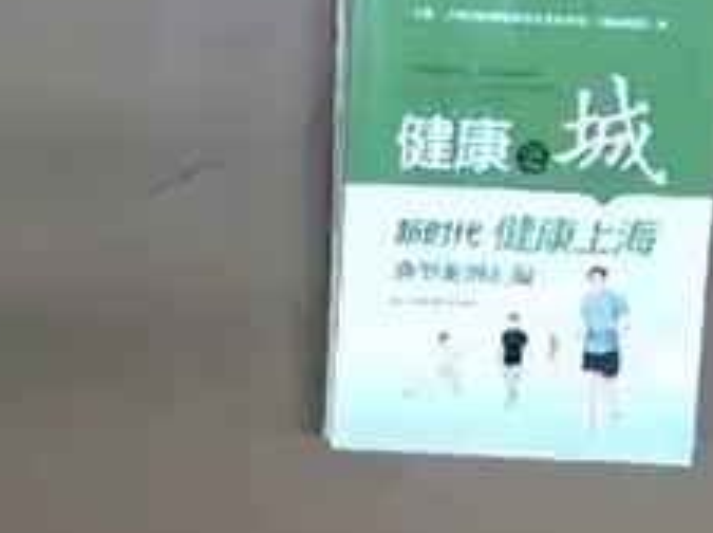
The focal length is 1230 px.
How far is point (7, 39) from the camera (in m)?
0.59
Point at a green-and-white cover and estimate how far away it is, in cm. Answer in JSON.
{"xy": [530, 87], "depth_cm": 55.7}
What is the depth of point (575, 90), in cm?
55.7
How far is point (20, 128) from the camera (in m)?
0.59
